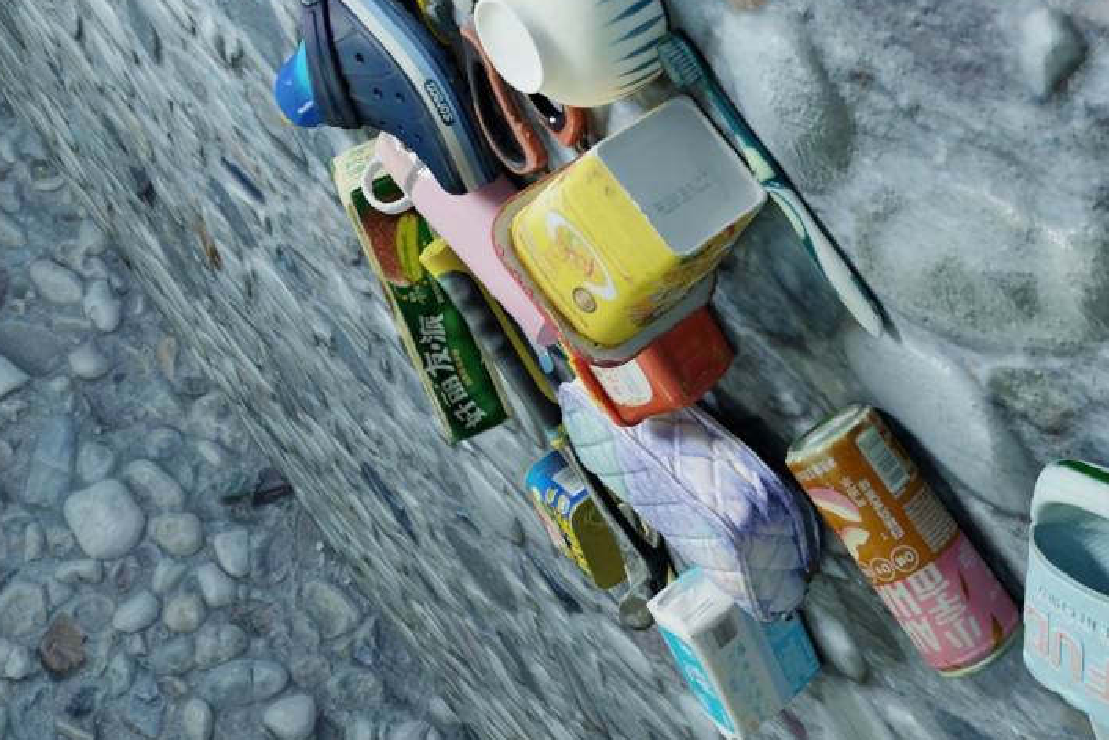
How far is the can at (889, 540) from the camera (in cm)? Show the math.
Edges: (819, 422), (992, 662)
Actual size across the line of sight ≈ 16.2 cm
Apparent size = √((992 - 819)² + (662 - 422)²) = 296 px
Focal length ≈ 1440 px
Distance = focal length · actual size / apparent size = 1440 · 16.2 / 296 = 78.8 cm
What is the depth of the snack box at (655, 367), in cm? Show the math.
Edges: (587, 392), (729, 343)
Actual size across the line of sight ≈ 9.5 cm
Apparent size = √((729 - 587)² + (392 - 343)²) = 150 px
Distance = focal length · actual size / apparent size = 1440 · 9.5 / 150 = 91.2 cm
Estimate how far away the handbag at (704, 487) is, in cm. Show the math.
Edges: (560, 385), (798, 609)
Actual size across the line of sight ≈ 22.3 cm
Apparent size = √((798 - 560)² + (609 - 385)²) = 327 px
Distance = focal length · actual size / apparent size = 1440 · 22.3 / 327 = 98.2 cm
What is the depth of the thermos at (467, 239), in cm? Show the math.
Edges: (381, 132), (559, 339)
Actual size across the line of sight ≈ 19.7 cm
Apparent size = √((559 - 381)² + (339 - 132)²) = 273 px
Distance = focal length · actual size / apparent size = 1440 · 19.7 / 273 = 103.9 cm
